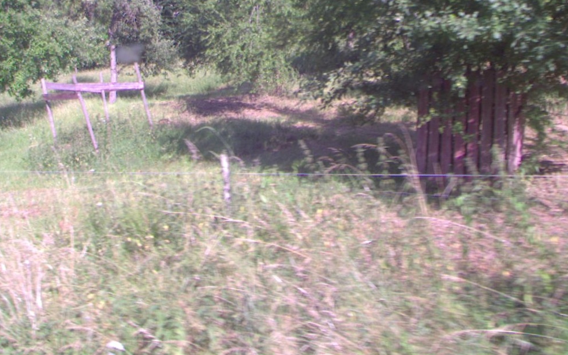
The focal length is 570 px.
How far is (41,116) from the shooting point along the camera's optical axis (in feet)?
62.1

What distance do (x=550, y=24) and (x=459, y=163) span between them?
7.96ft

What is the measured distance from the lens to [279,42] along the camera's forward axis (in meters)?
8.66

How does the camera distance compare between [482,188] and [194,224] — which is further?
[482,188]

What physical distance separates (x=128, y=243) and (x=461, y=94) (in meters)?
5.12

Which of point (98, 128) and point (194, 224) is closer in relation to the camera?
point (194, 224)

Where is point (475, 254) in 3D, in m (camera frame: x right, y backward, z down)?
(2.09, -6.28, 0.81)

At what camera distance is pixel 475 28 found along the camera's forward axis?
6.32m

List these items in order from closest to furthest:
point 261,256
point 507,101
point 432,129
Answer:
1. point 261,256
2. point 507,101
3. point 432,129

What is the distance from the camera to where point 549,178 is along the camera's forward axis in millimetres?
9610

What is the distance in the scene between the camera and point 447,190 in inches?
346

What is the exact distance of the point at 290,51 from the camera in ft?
28.1

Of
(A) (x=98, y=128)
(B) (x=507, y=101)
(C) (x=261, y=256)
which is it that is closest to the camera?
(C) (x=261, y=256)

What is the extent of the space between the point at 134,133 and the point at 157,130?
519mm

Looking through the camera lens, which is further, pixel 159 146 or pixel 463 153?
pixel 159 146

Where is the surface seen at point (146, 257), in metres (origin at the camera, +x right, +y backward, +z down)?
(-1.37, -5.61, 0.77)

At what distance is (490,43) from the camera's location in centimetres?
724

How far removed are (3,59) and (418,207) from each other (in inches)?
539

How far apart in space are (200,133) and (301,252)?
32.7 feet

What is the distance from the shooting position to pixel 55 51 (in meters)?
16.0

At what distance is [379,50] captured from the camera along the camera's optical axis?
855 cm

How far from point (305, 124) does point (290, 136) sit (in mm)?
1497

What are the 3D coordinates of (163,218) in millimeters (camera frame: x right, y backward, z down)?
(-1170, -5443, 382)
